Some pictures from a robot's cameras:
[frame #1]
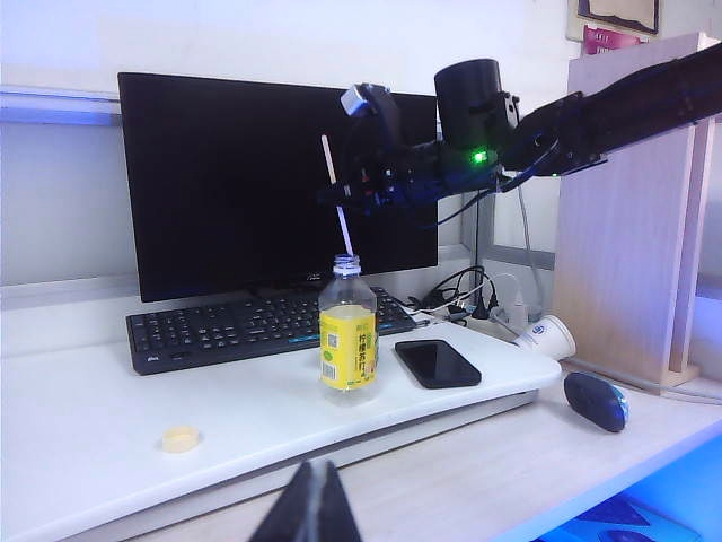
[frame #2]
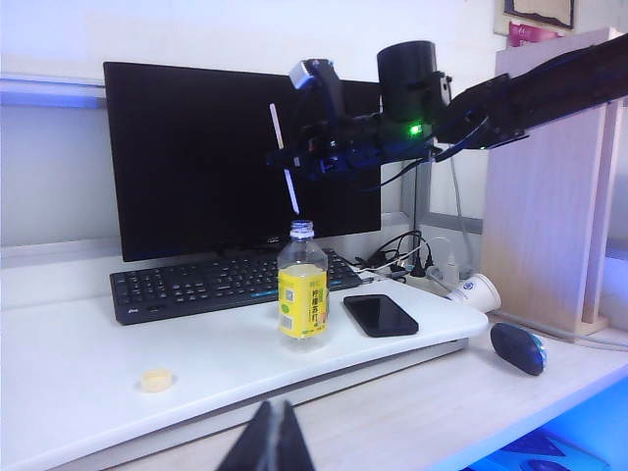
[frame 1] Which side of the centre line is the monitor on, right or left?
left
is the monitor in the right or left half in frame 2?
left
